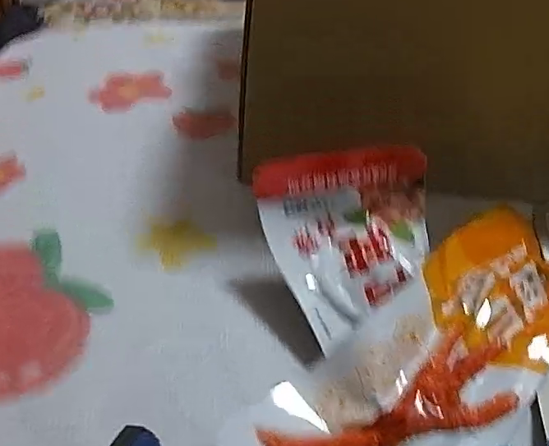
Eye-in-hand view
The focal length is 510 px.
Pixel <140, 96> — depth?
Answer: 0.30 meters
Find how much deeper pixel <45, 98> is than pixel <507, 93> in this image.
Answer: 0.10 meters
Which is closer to where the photo was taken from, pixel <81, 408> or pixel <46, 29>?
Answer: pixel <81, 408>
Compute the depth of pixel <76, 128> in camera coordinates.
Answer: 0.27 meters
How far are pixel <81, 408> and pixel <348, 347> from each other?
Answer: 0.09 meters
Please verify whether the lens is less than 0.2 meters from pixel <348, 347>. (Y/N)
Answer: Y
